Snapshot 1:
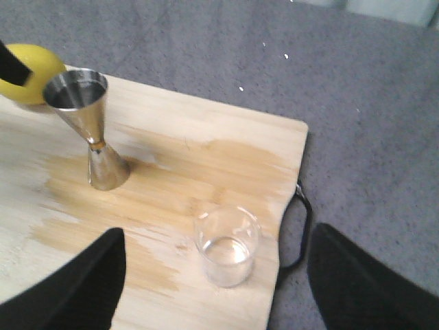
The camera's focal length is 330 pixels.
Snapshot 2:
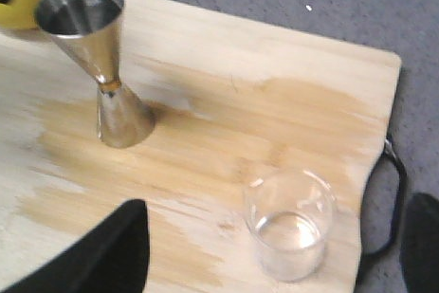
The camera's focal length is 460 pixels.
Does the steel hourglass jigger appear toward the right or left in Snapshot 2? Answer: Left
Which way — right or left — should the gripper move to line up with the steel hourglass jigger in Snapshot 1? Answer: Left
